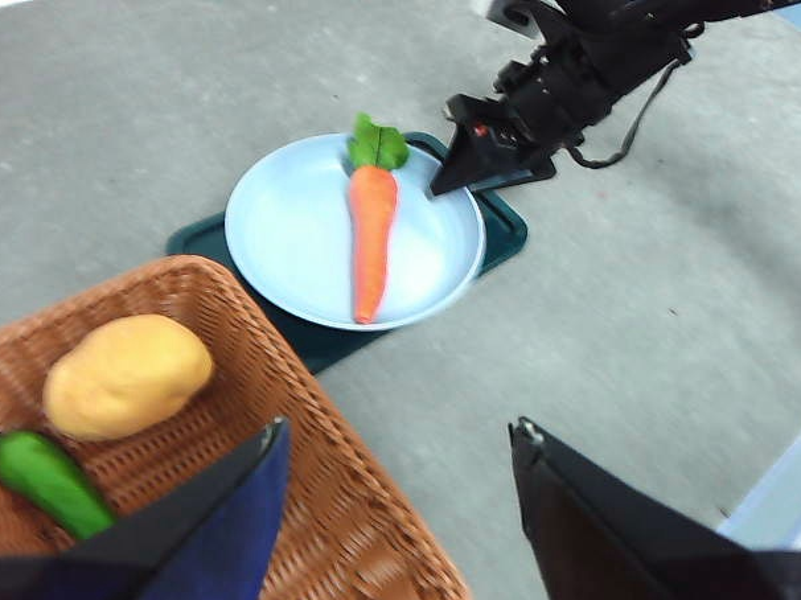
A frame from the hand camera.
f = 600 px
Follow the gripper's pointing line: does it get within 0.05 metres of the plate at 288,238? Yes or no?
No.
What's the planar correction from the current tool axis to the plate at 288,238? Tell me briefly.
It's 0.095 metres left and 0.041 metres down.
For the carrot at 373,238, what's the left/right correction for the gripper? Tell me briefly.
Roughly 0.025 metres left for the carrot at 373,238.
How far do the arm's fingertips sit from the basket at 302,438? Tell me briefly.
The fingertips are 0.251 metres from the basket at 302,438.
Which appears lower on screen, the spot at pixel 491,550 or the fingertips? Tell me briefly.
The spot at pixel 491,550 is lower in the shot.
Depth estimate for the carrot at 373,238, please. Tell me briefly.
Somewhere near 0.482 metres.
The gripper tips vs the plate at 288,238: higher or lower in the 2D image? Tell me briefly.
The gripper tips are lower in the 2D image.
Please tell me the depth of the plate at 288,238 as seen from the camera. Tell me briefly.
0.495 metres from the camera.
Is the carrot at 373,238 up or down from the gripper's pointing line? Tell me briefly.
It's down in the gripper's frame.
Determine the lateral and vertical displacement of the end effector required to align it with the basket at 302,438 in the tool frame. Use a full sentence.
It's 0.062 metres left and 0.124 metres down in the gripper's frame.
